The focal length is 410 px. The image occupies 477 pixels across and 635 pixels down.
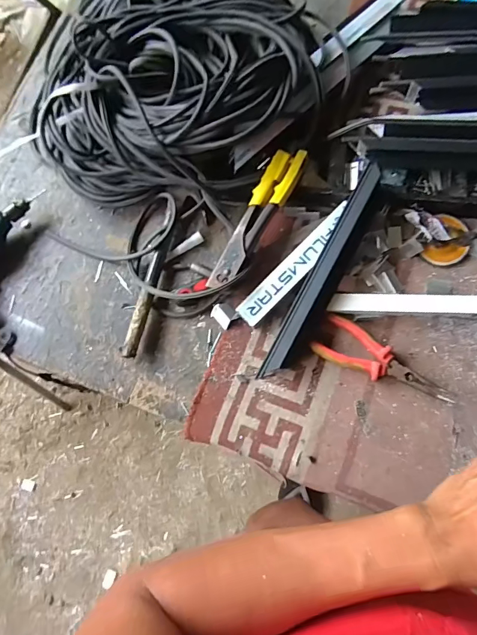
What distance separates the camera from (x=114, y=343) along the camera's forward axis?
65.9 centimetres

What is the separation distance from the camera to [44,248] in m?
0.712

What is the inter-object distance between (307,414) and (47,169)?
0.629m

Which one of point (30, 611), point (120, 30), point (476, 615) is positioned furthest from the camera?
point (30, 611)

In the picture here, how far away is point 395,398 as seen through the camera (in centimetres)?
58.0

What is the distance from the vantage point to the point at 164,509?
1210 millimetres

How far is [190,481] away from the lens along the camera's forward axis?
1.227 metres

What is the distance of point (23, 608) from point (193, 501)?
55.1 cm

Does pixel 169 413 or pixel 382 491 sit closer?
pixel 382 491

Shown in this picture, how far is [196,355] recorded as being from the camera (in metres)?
0.637

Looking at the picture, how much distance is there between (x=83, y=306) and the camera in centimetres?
67.8

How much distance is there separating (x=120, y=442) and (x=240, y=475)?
0.388 metres

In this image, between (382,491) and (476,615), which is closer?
(476,615)

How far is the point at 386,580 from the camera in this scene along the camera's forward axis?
0.941ft

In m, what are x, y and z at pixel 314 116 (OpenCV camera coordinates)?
(0.118, -0.312, 0.636)

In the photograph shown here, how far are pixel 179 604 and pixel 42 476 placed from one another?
1.178 m

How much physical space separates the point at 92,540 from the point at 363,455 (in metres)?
1.005

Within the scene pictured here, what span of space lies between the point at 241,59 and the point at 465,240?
0.461 m

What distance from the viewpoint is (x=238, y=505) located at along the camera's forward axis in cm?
119.6

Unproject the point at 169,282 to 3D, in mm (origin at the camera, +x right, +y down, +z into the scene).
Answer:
(-114, -58, 674)

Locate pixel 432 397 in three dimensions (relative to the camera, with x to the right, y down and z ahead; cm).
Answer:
(26.9, 11.1, 56.8)

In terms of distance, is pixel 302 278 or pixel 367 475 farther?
pixel 302 278

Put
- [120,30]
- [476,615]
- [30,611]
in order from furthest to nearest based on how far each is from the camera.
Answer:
1. [30,611]
2. [120,30]
3. [476,615]
